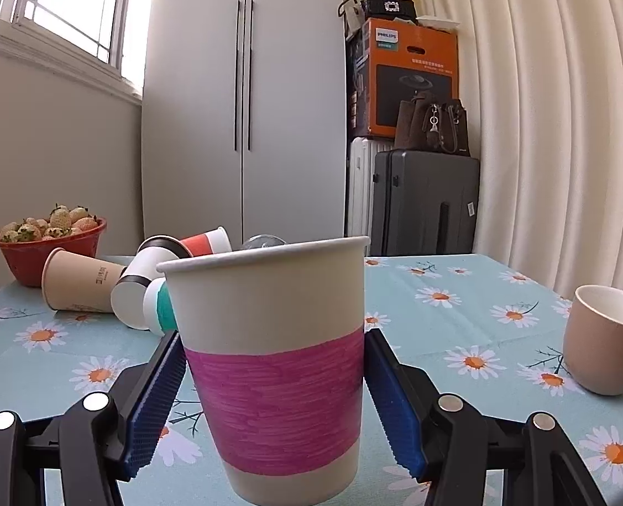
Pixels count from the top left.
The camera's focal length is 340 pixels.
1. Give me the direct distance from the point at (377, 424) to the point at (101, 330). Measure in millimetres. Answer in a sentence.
As the crow flies, the point at (377, 424) to the point at (101, 330) is 264 mm.
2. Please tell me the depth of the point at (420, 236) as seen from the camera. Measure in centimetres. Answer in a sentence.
The z-distance from the camera to the point at (420, 236) is 124.1 cm.
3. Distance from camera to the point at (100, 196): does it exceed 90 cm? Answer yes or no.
yes
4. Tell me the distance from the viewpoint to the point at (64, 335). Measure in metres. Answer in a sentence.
The point at (64, 335) is at a depth of 0.263 m.
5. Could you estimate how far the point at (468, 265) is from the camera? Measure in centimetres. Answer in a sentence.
From the lens, the point at (468, 265) is about 54.7 cm away.
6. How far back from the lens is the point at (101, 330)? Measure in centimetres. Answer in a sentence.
The point at (101, 330) appears at a camera distance of 28.4 cm.
